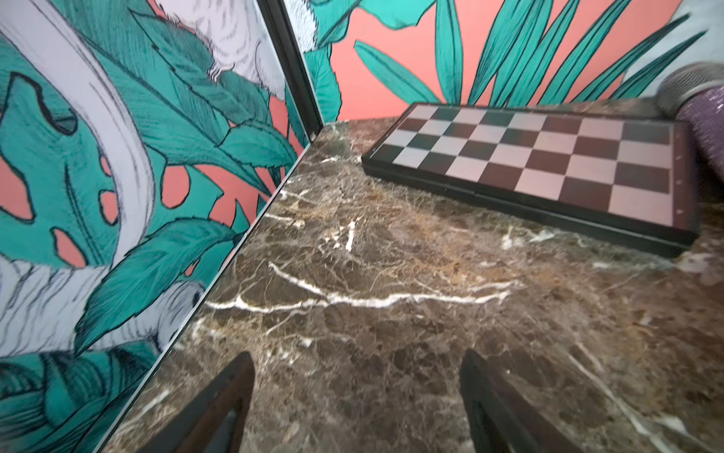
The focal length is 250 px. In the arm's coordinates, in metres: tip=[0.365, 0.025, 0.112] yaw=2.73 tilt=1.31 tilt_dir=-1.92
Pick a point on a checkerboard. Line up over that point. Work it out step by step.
Checkerboard: pixel (586, 173)
Spot straight below the gripper: (389, 425)
Error right in the picture ~ 0.191 m
Error up in the picture ~ 0.151 m
Picture right, in the arm's axes = (cos(yaw), sin(yaw)) = (cos(2.73), sin(2.73)) = (-0.916, 0.400)
Picture up, in the arm's axes = (-sin(yaw), cos(yaw)) = (-0.400, -0.916)
Move = error right * picture right + error up * picture up = 0.191 * (-0.916, 0.400) + 0.151 * (-0.400, -0.916) = (-0.235, -0.062) m
New position = tip + move = (0.365, 0.025) + (-0.235, -0.062) = (0.130, -0.037) m
Distance to move = sqrt((-0.235)**2 + (-0.062)**2) = 0.243 m
Lined up already (within 0.02 m)? 0.243 >= 0.02, so no
